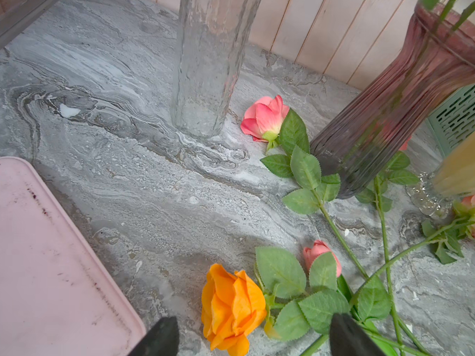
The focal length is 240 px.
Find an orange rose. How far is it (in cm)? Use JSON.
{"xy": [233, 299], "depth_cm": 18.6}
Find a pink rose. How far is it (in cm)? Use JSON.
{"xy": [265, 113], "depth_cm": 32.6}
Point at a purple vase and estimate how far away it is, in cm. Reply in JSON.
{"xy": [445, 60], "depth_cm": 19.9}
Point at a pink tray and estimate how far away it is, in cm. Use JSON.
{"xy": [34, 322], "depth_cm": 15.9}
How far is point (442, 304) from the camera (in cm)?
31.8
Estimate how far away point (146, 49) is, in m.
0.375
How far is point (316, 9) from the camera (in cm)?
47.4
